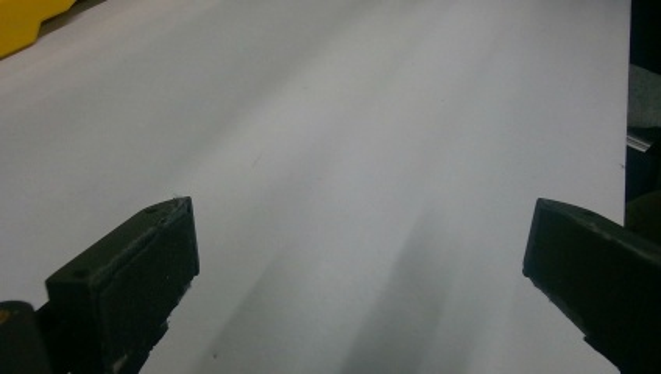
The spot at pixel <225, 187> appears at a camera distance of 14.6 centimeters.
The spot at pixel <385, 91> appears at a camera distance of 19.3 centimeters.
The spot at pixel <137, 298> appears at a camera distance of 6.5 centimeters.
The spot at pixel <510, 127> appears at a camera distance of 19.0 centimeters.
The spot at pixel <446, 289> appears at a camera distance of 13.3 centimeters.
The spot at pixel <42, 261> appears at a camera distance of 12.1 centimeters.
